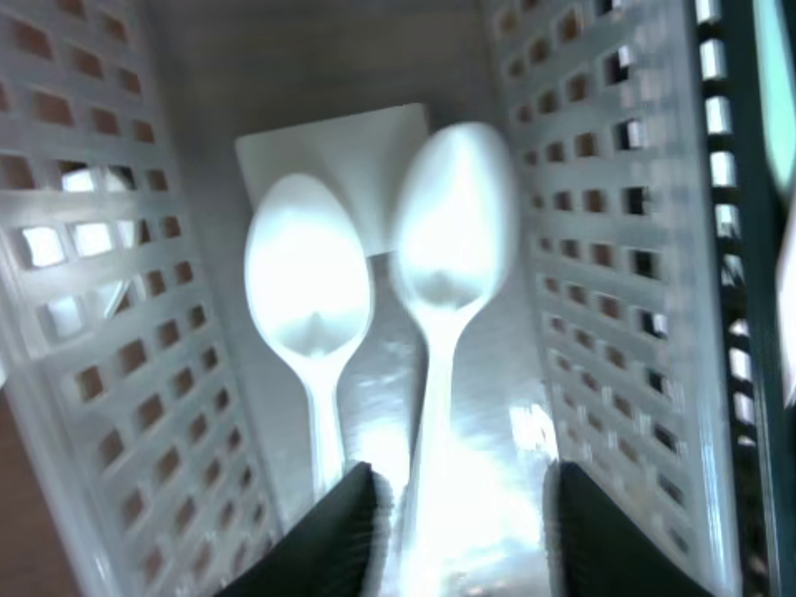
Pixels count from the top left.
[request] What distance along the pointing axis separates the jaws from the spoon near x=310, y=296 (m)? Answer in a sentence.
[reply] The remaining forward travel before the fingers are even with the spoon near x=310, y=296 is 0.09 m.
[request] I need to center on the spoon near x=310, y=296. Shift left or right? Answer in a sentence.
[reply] The spoon near x=310, y=296 is positioned to the gripper's left.
